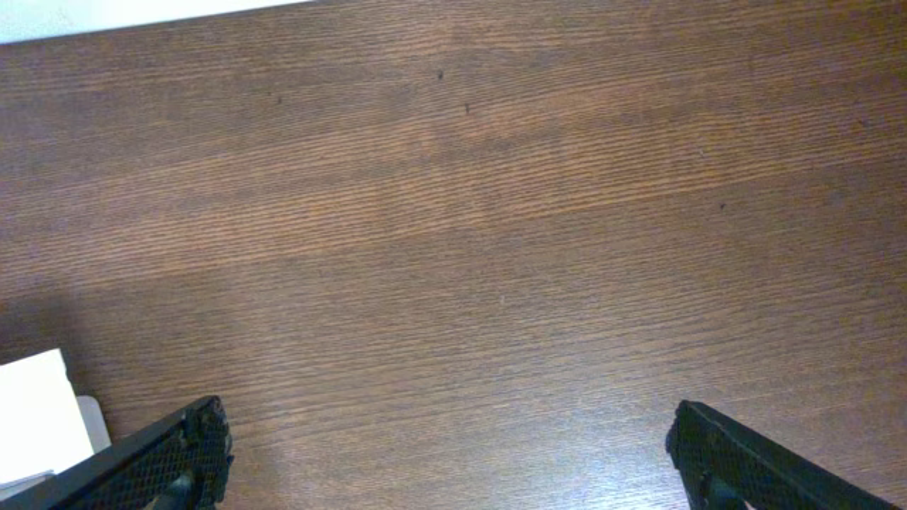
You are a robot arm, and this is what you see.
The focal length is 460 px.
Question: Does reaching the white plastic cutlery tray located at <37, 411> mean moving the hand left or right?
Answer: Left

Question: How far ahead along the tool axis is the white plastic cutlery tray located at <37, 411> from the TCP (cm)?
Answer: Approx. 11 cm

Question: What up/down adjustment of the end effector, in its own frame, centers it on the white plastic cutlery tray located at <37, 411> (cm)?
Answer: 11 cm down

